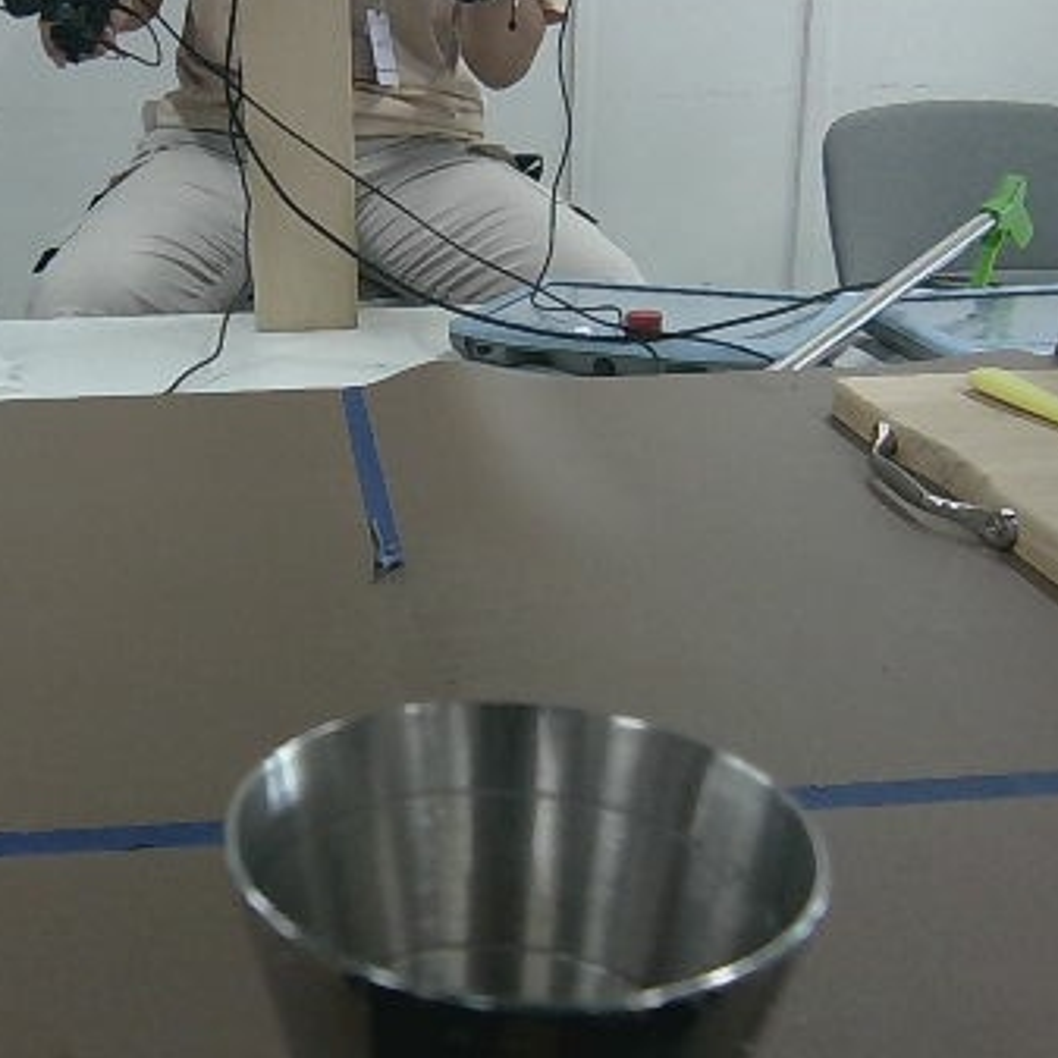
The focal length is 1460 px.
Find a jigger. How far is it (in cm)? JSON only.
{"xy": [529, 918], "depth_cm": 24.8}
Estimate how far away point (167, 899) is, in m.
0.316
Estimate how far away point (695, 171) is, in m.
2.681
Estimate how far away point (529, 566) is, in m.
0.497
